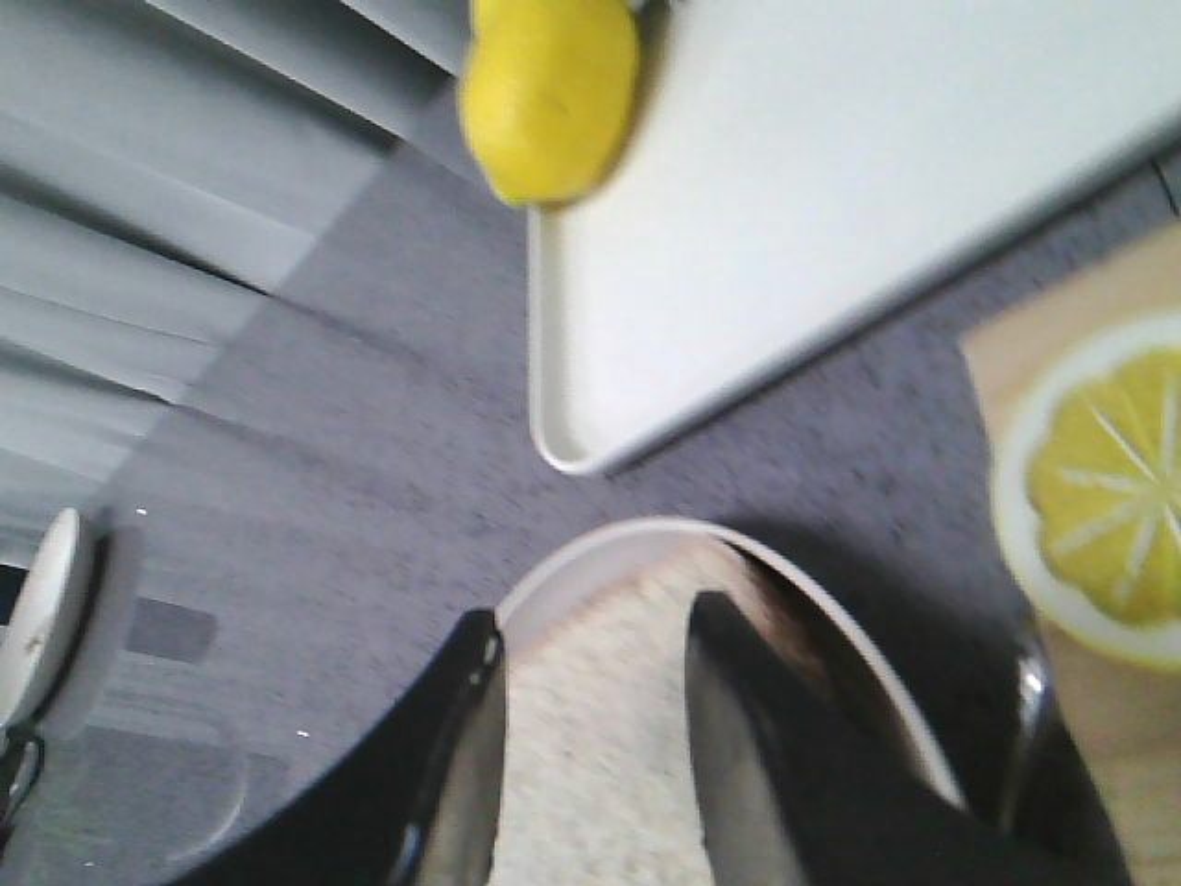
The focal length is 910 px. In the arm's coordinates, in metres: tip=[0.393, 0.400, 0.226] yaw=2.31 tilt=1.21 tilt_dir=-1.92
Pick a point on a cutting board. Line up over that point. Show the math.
Cutting board: pixel (1121, 709)
Spot straight below the gripper: (1038, 792)
Error right in the picture ≈ 0.023 m
Error up in the picture ≈ 0.007 m
Picture right, in the arm's axes = (cos(yaw), sin(yaw)) = (cos(2.31), sin(2.31)) = (-0.674, 0.739)
Picture up, in the arm's axes = (-sin(yaw), cos(yaw)) = (-0.739, -0.674)
Move = error right · picture right + error up · picture up = 0.023 · (-0.674, 0.739) + 0.007 · (-0.739, -0.674) = (-0.021, 0.012) m
Goal = tip + move = (0.393, 0.400) + (-0.021, 0.012) = (0.372, 0.412) m
Distance to move = √((-0.021)² + 0.012²) = 0.024 m
Lined up to begin with (within 0.02 m)? 0.024 ≥ 0.02, so no
